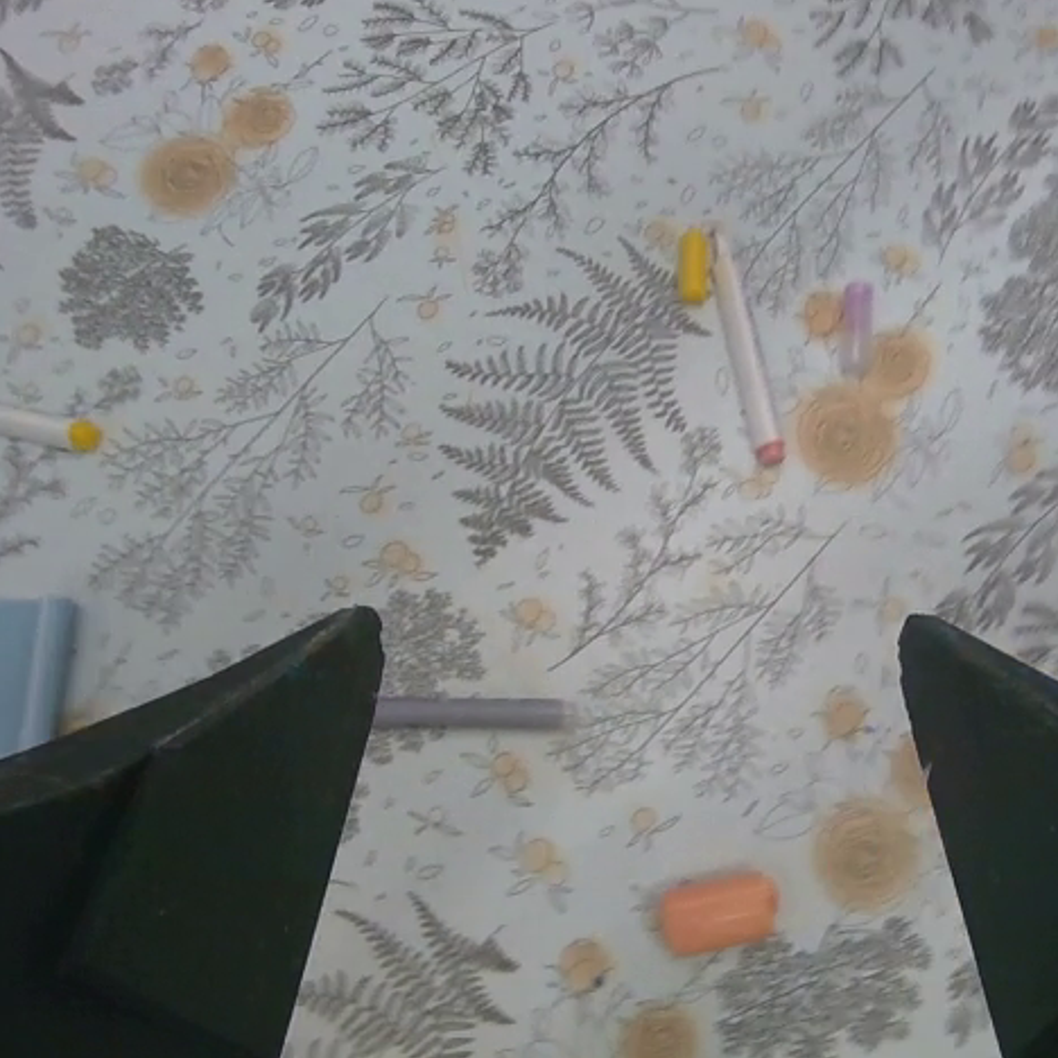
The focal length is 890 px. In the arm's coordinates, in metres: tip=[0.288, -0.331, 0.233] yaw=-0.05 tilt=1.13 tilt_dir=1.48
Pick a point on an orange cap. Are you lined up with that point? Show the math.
Orange cap: at (706, 914)
Going straight down, the gripper lands at: (597, 700)
Offset right in the image ≈ 0.042 m
Offset up in the image ≈ -0.079 m
Image right, in the arm's axes = (cos(yaw), sin(yaw)) = (cos(-0.05), sin(-0.05)) = (0.999, -0.050)
Image up, in the arm's axes = (-sin(yaw), cos(yaw)) = (0.050, 0.999)
Move = offset right * image right + offset up * image up = 0.042 * (0.999, -0.050) + (-0.079) * (0.050, 0.999) = (0.038, -0.081) m
Target = tip + move = (0.288, -0.331) + (0.038, -0.081) = (0.326, -0.412) m
Length of the move = sqrt(0.038^2 + (-0.081)^2) = 0.089 m
Lined up (within 0.02 m)? 0.089 >= 0.02, so no
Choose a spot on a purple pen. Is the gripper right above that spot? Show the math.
Purple pen: at (857, 297)
Going straight down, the gripper lands at: (597, 700)
Offset right in the image ≈ 0.110 m
Offset up in the image ≈ 0.173 m
Image right, in the arm's axes = (cos(yaw), sin(yaw)) = (cos(-0.05), sin(-0.05)) = (0.999, -0.050)
Image up, in the arm's axes = (-sin(yaw), cos(yaw)) = (0.050, 0.999)
Move = offset right * image right + offset up * image up = 0.110 * (0.999, -0.050) + 0.173 * (0.050, 0.999) = (0.119, 0.167) m
Target = tip + move = (0.288, -0.331) + (0.119, 0.167) = (0.407, -0.164) m
Length of the move = sqrt(0.119^2 + 0.167^2) = 0.205 m
Lined up (within 0.02 m)? 0.205 >= 0.02, so no
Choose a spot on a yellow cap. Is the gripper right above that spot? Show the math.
Yellow cap: at (84, 437)
Going straight down, the gripper lands at: (597, 700)
Offset right in the image ≈ -0.212 m
Offset up in the image ≈ 0.102 m
Image right, in the arm's axes = (cos(yaw), sin(yaw)) = (cos(-0.05), sin(-0.05)) = (0.999, -0.050)
Image up, in the arm's axes = (-sin(yaw), cos(yaw)) = (0.050, 0.999)
Move = offset right * image right + offset up * image up = -0.212 * (0.999, -0.050) + 0.102 * (0.050, 0.999) = (-0.207, 0.112) m
Target = tip + move = (0.288, -0.331) + (-0.207, 0.112) = (0.081, -0.219) m
Length of the move = sqrt((-0.207)^2 + 0.112^2) = 0.235 m
Lined up (within 0.02 m)? 0.235 >= 0.02, so no
